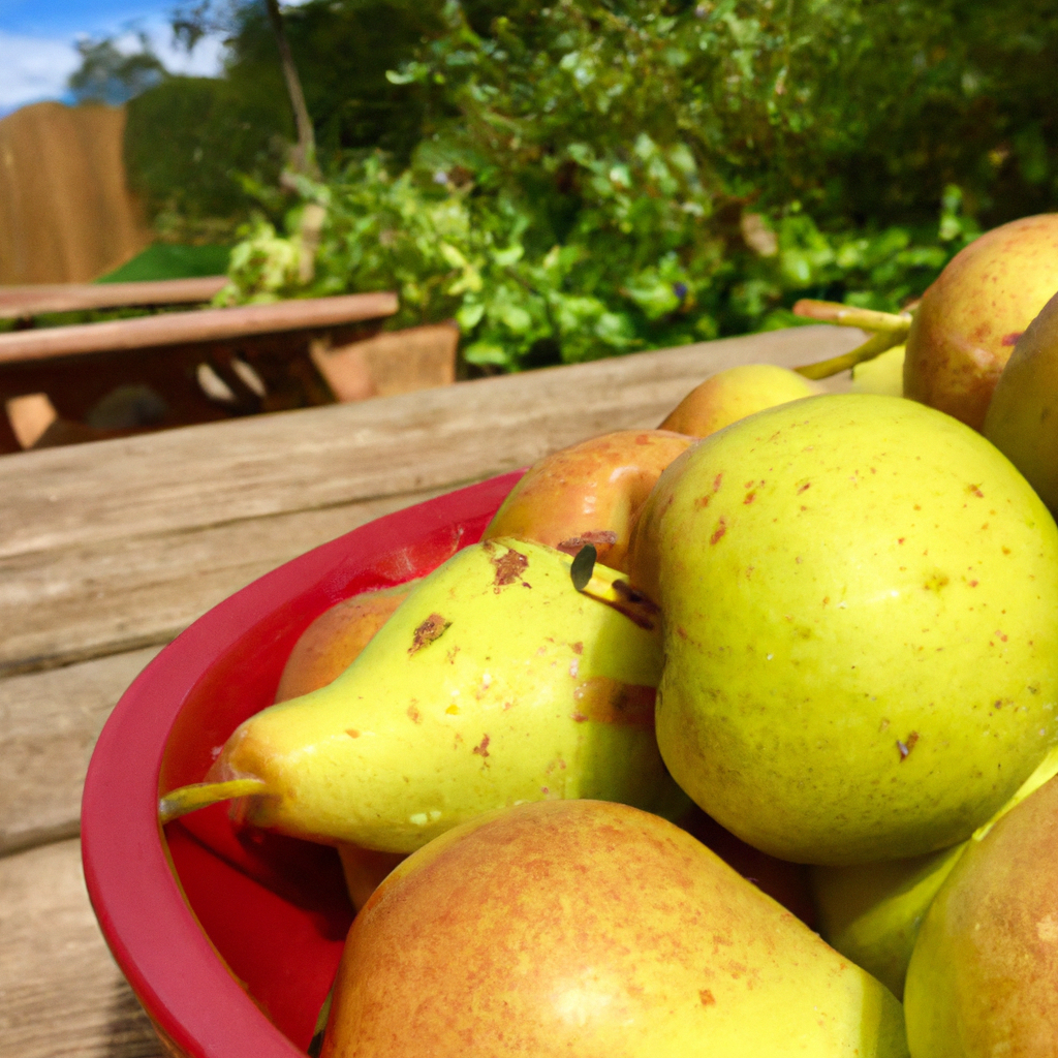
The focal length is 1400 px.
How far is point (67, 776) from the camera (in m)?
0.336
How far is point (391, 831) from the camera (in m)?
0.254
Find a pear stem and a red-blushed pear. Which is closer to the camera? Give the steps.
Pear stem: pixel (852, 316), depth ≈ 32.8 cm
Red-blushed pear: pixel (325, 666), depth ≈ 28.0 cm
Compare the depths: 28.0 < 32.8
Closer to the camera: red-blushed pear
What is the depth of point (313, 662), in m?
0.282
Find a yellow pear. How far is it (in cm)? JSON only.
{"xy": [463, 709], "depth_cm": 25.2}
